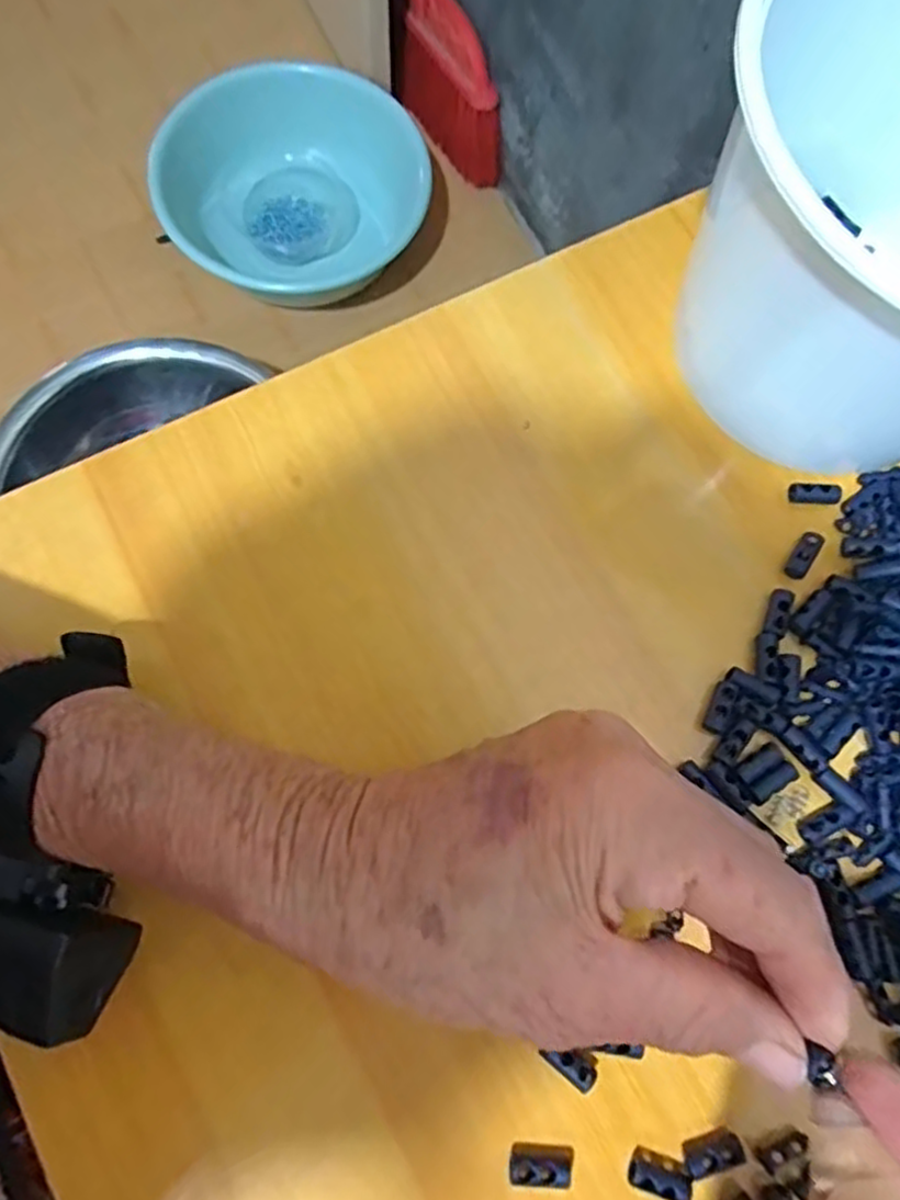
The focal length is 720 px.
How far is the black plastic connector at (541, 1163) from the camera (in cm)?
22.0
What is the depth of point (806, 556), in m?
0.275
